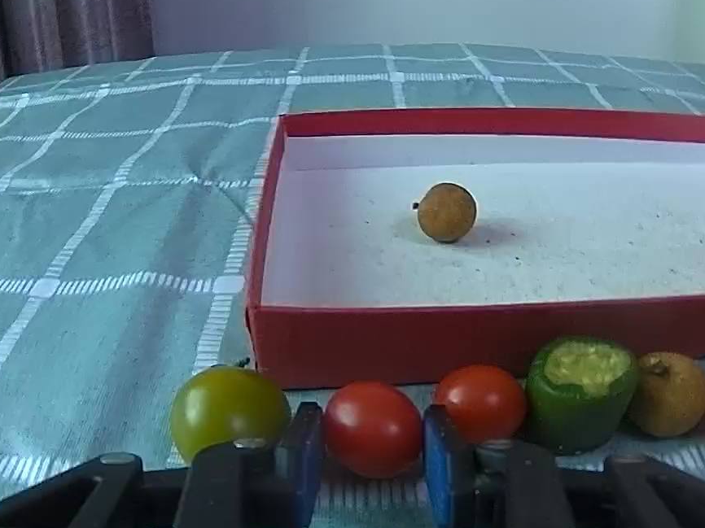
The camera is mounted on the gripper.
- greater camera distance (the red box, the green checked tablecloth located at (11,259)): green checked tablecloth
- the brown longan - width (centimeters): 2.7
